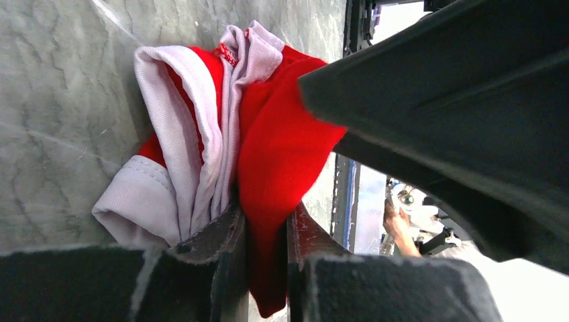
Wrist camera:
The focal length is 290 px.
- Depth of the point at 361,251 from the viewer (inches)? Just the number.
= 20.1
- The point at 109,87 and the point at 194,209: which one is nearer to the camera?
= point at 109,87
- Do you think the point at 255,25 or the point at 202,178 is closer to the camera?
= point at 202,178
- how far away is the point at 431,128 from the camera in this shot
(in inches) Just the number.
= 3.2
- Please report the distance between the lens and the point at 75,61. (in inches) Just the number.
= 3.0
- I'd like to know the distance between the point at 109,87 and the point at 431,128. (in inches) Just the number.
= 3.7
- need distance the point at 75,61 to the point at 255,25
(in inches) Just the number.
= 3.0
